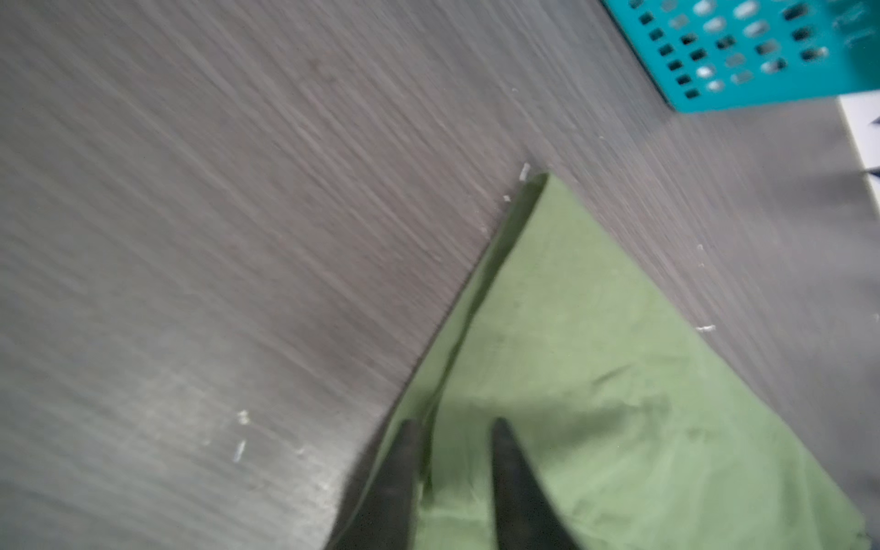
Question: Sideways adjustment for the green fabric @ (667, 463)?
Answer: 0.136 m to the right

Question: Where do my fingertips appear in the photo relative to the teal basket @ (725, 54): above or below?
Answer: below

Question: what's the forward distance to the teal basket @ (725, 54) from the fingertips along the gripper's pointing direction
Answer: 0.127 m

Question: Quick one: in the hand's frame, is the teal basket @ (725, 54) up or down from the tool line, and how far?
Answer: 0.108 m up

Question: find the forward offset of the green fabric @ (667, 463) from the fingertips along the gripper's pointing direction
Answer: 0.055 m

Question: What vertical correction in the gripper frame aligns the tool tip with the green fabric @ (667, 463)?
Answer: 0.098 m down

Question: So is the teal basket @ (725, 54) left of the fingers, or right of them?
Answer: right

